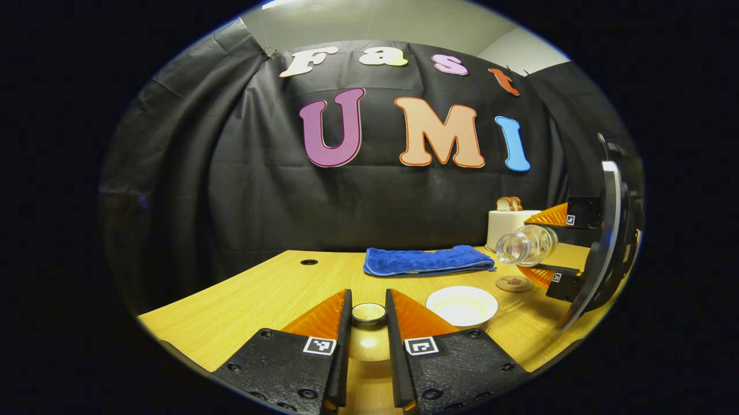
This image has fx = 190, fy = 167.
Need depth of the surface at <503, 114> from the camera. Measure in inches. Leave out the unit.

22.4

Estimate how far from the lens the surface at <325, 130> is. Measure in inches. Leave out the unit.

22.7

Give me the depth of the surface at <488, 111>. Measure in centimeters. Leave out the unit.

57.3

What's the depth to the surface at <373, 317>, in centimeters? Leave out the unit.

10.7

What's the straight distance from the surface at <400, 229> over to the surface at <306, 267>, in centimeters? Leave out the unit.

33.7

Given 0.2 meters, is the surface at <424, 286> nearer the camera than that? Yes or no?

No.

